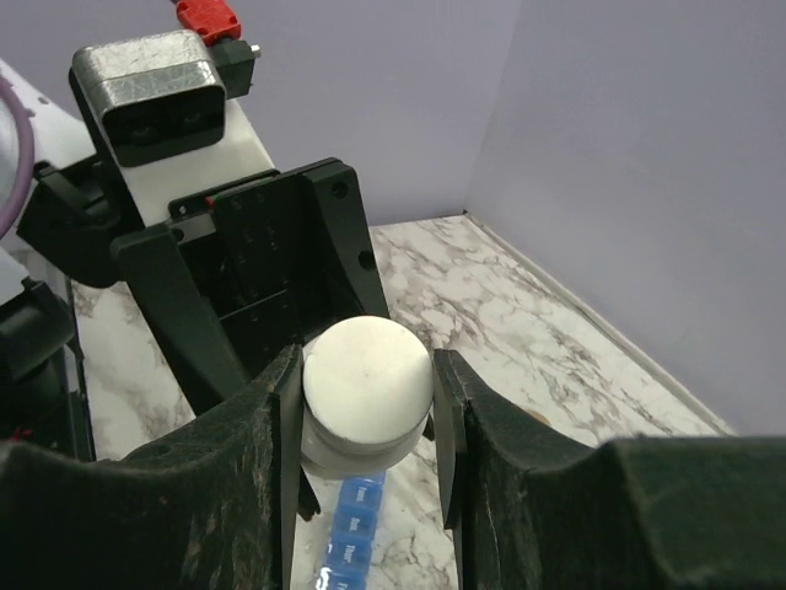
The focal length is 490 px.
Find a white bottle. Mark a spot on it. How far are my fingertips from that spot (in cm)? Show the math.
Where the fingertips would meet: pixel (373, 356), depth ≈ 14.9 cm
White bottle: pixel (366, 369), depth ≈ 14.2 cm
Ahead = object depth − fingertip depth = 14.2 − 14.9 = -0.7 cm
Right of the fingertips ≈ -0.2 cm
Down from the fingertips ≈ 0.3 cm
Distance = √(ahead² + right² + down²) = √((-0.7)² + (-0.2)² + 0.3²) = 0.8 cm
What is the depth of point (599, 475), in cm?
3.9
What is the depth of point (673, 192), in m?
0.679
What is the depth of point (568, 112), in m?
0.798
